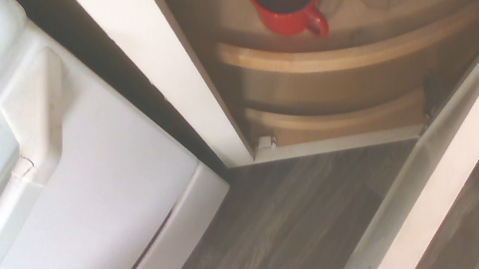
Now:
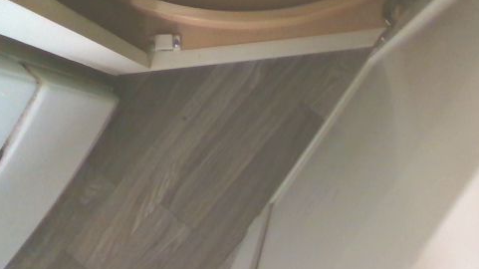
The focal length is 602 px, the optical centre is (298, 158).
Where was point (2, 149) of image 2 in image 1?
[173, 207]
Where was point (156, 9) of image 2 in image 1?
[262, 118]
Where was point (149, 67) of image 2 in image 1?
[254, 160]
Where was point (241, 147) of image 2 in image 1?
[319, 221]
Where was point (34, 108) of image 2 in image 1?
[194, 178]
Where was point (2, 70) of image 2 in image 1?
[185, 149]
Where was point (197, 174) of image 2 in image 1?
[286, 244]
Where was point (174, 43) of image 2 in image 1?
[272, 142]
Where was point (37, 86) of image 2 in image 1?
[197, 164]
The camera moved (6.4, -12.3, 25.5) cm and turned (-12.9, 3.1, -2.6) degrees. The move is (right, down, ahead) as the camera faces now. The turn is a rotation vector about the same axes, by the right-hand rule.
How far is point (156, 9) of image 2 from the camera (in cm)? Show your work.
Match in image 1: (262, 118)
Lens distortion: small
With the camera's turn undone = (262, 118) rotated by (12.9, -3.1, 2.6) degrees = (232, -26)
Parallax in x = 232 - 156 = 76 px
Pixels from centre = 232 - 298 = -66 px
Depth = (focal length · move right - pixels from centre · move ahead) / parallax = (602 · 6.4 - (-66) · 25.5) / 76 = (3852.8 - (-1683)) / 76 = 5535.8 / 76 = 72.8 cm
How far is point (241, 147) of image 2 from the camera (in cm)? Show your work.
Match in image 1: (319, 221)
Lens distortion: small
With the camera's turn undone = (319, 221) rotated by (12.9, -3.1, 2.6) degrees = (287, 85)
Parallax in y = 85 - 147 = -62 px
Pixels from centre = 85 - 158 = -73 px
Depth = (focal length · move down - pixels from centre · move ahead) / parallax = (602 · (-12.3) - (-73) · 25.5) / (-62) = (-7404.6 - (-1861.5)) / (-62) = -5543.1 / (-62) = 89.4 cm
